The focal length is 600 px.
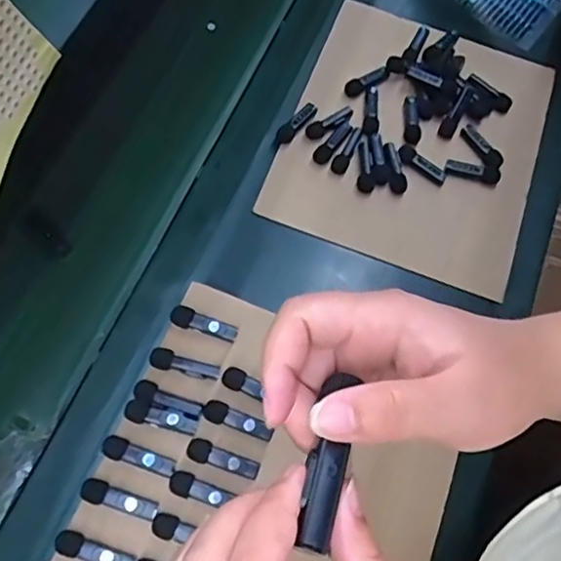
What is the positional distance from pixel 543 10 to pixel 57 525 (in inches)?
34.30

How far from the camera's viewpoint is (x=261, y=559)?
0.189 m

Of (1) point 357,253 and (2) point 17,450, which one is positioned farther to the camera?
(1) point 357,253

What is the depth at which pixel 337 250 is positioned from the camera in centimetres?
67.9

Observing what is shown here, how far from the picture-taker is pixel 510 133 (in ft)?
2.432

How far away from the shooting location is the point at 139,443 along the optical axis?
538 millimetres

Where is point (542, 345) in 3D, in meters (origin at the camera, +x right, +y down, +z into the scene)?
(0.111, 0.028, 0.253)

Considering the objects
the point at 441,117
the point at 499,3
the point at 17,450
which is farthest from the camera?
the point at 499,3

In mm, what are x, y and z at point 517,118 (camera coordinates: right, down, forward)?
(300, -205, 754)

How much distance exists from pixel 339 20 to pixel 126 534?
670 mm

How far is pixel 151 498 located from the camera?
0.517m

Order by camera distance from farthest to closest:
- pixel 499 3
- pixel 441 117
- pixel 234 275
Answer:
pixel 499 3
pixel 441 117
pixel 234 275

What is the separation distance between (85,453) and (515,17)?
785 millimetres

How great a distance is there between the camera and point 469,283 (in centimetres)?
67.0

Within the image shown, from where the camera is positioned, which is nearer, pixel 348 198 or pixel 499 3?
pixel 348 198

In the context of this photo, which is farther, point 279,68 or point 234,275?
point 279,68

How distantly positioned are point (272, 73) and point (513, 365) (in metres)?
0.625

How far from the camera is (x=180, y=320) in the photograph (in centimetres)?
57.8

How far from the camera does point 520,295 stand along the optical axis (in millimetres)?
680

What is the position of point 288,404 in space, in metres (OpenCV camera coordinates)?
(0.003, 0.045, 0.221)

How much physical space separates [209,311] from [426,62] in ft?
1.452

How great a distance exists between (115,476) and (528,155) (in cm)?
58.5

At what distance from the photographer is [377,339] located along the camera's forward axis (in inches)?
8.93
